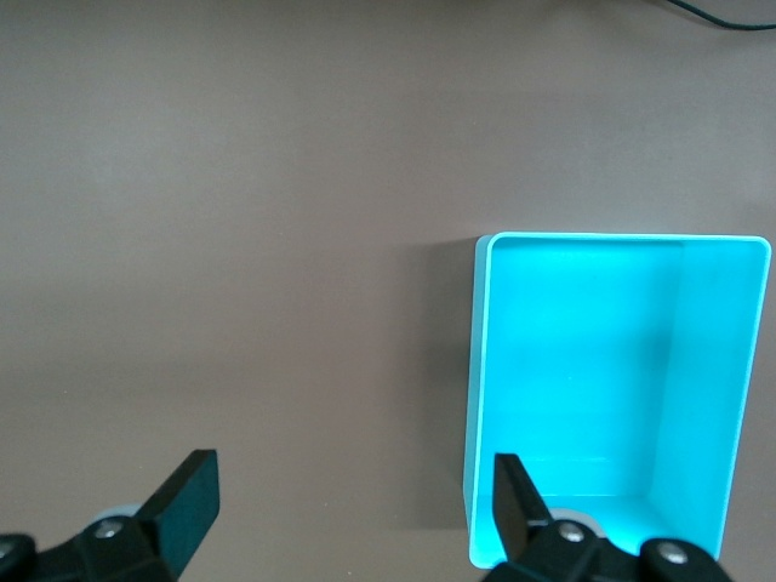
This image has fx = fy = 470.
Need to know: does aligning with the turquoise bin at column 612, row 340 require a leftward move of the jaws? Write 1 for yes and 0 for no.
0
How far must the jaws travel forward to reach the level of the turquoise bin at column 612, row 340 (metres)? Number only.
0.339
